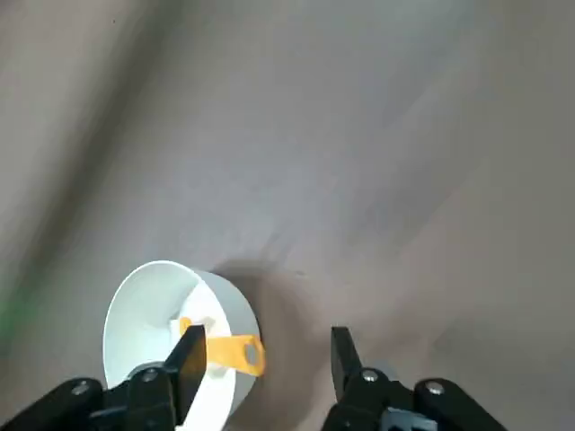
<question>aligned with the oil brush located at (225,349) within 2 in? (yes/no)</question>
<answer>Yes</answer>
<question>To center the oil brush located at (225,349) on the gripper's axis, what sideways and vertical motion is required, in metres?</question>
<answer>You'd move 0.027 m to the left and 0.022 m down.</answer>
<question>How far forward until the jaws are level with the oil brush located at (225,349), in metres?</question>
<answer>It's 0.033 m.</answer>
